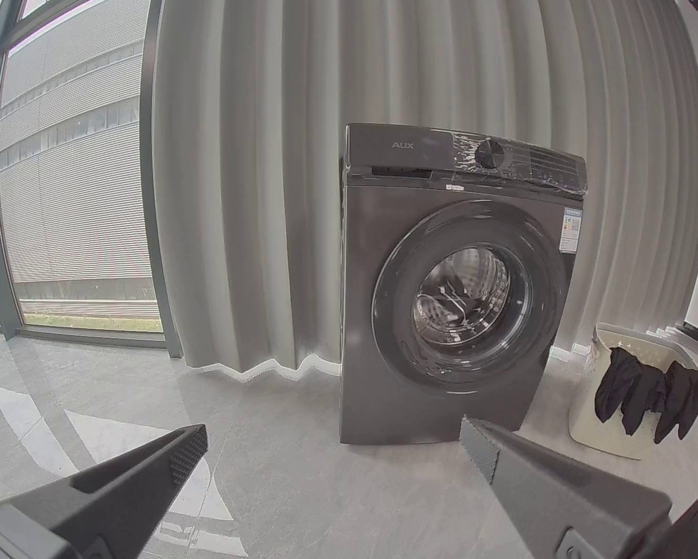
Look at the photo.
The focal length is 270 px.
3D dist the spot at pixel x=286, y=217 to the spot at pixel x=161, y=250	494 millimetres
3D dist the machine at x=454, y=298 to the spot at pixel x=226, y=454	784 millimetres
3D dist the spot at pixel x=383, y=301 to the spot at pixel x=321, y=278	480 millimetres
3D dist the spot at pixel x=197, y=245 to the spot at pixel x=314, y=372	697 millimetres
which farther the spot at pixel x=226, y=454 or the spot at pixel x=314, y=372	the spot at pixel x=314, y=372
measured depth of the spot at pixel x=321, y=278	1003 millimetres
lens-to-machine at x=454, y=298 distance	693 millimetres
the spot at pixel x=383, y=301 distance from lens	558 millimetres
